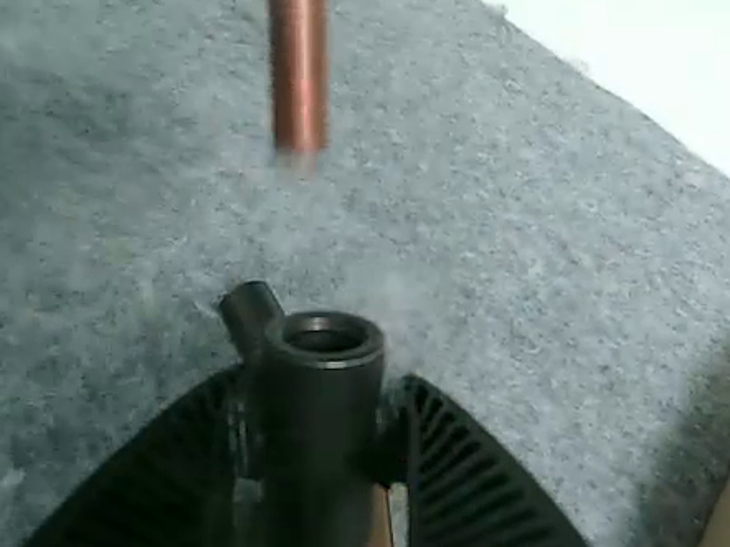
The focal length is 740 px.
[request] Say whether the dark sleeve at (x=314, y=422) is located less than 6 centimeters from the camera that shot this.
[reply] No.
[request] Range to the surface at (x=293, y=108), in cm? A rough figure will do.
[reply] Somewhere near 10 centimeters.
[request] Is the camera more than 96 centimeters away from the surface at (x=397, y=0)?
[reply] No.
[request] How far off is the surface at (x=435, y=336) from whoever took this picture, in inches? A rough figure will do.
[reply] I'd estimate 11 inches.
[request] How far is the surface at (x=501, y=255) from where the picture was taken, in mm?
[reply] That's 313 millimeters.
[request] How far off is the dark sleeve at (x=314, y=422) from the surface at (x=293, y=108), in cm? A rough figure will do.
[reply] Just about 5 centimeters.
